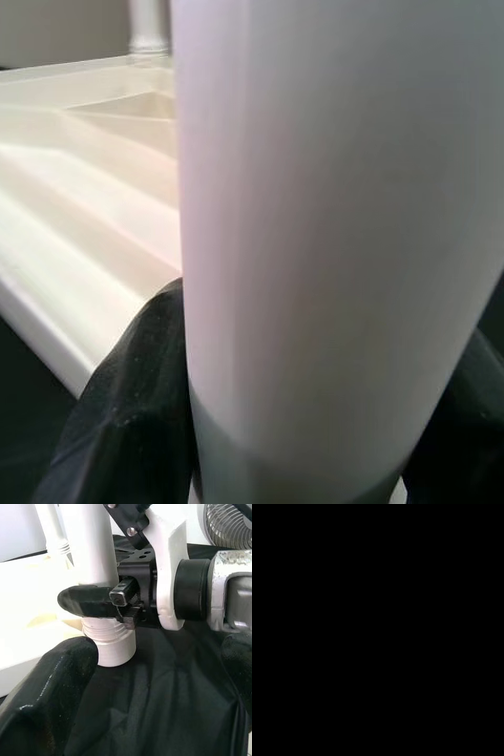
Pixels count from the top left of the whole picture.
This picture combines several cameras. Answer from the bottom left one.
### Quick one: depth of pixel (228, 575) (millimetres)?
127 millimetres.

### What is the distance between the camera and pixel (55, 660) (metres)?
0.072 metres.

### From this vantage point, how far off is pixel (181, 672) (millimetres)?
205 millimetres.

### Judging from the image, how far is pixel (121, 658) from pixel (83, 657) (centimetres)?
13.2 centimetres.

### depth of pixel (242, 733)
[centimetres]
15.7 centimetres.

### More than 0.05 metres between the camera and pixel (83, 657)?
Yes.

